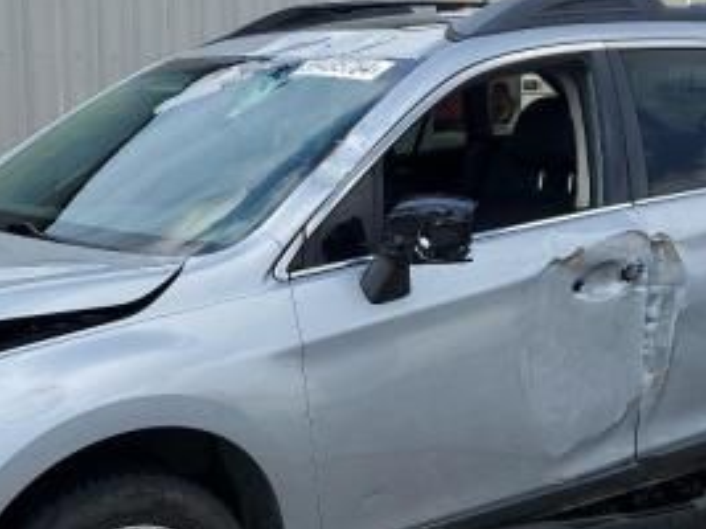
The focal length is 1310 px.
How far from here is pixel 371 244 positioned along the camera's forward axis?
3.15 meters

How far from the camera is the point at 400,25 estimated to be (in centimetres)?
390

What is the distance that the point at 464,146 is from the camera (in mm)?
3614

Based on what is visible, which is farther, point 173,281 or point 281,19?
point 281,19

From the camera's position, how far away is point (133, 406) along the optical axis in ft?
8.65

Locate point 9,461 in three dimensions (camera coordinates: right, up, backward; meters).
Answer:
(-0.66, -0.38, -2.45)

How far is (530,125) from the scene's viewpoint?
3.80 metres

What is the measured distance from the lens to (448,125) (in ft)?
11.5

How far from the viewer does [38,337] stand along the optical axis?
2.62 meters

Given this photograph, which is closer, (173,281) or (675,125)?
(173,281)

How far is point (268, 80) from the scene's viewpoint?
12.0ft

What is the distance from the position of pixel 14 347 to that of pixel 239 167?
3.03 feet

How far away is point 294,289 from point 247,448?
383mm

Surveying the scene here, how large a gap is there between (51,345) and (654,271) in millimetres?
1832

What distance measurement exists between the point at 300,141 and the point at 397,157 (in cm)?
25

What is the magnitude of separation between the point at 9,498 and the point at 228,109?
1.48 metres

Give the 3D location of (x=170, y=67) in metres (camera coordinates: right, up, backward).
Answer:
(-0.57, 0.61, -4.11)

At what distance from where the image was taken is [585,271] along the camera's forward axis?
3.57m

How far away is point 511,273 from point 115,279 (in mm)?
1073

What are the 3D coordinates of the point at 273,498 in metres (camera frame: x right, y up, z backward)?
(-0.18, -0.53, -2.92)
